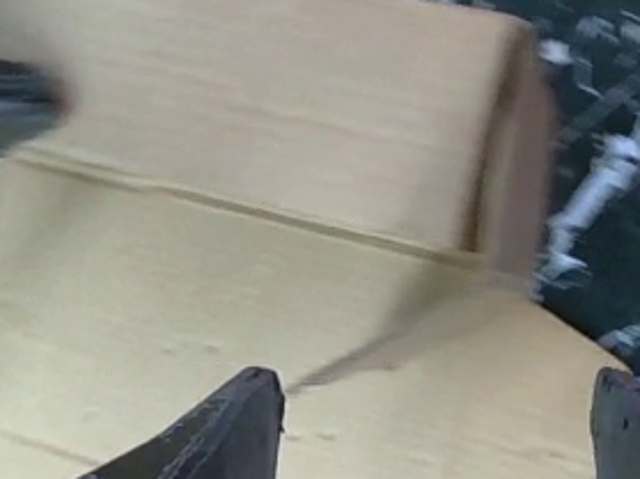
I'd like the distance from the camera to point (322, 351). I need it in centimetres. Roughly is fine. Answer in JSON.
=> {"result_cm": 28}
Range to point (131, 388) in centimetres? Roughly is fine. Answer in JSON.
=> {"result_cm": 30}
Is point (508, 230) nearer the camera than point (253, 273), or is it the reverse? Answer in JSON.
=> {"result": "point (508, 230)"}
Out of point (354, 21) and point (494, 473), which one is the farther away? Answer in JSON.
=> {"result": "point (494, 473)"}
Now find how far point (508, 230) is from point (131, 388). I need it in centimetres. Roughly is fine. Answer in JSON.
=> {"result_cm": 15}
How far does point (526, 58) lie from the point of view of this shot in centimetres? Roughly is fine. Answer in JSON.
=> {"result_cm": 18}
